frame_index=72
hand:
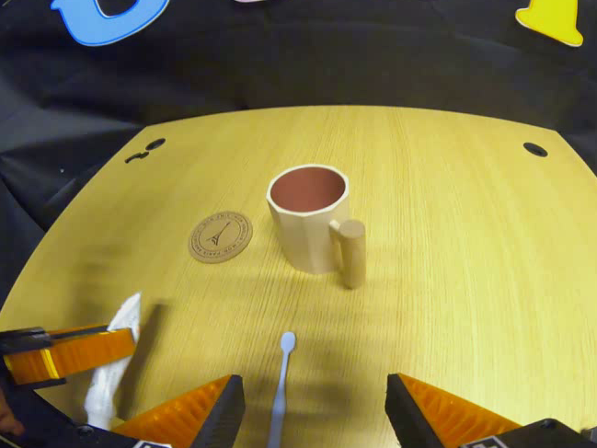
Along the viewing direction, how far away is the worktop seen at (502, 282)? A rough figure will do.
About 269 millimeters.
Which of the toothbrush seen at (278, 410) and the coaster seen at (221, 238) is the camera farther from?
The coaster.
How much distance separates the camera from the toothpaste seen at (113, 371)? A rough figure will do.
About 186 millimeters.
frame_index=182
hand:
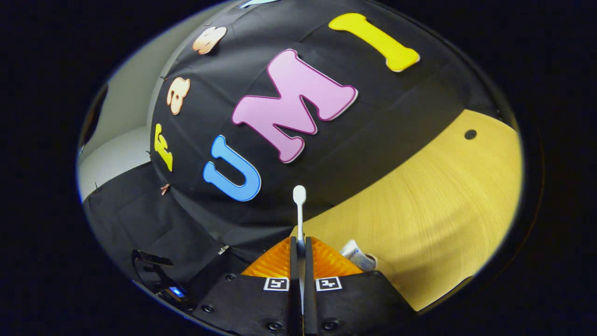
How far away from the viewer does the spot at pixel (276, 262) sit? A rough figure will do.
About 87 millimeters.
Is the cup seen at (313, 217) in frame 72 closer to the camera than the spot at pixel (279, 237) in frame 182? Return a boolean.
True
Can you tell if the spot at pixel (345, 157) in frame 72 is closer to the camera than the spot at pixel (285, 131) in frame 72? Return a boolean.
True
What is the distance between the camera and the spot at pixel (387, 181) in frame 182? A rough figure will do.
About 490 millimeters.
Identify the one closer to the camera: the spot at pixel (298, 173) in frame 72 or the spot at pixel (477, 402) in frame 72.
The spot at pixel (477, 402) in frame 72.
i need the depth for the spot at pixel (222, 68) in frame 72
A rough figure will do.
About 552 millimeters.
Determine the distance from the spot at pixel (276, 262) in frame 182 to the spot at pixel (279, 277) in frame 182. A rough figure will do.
About 19 millimeters.
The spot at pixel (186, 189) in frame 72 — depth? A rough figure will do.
About 478 millimeters.
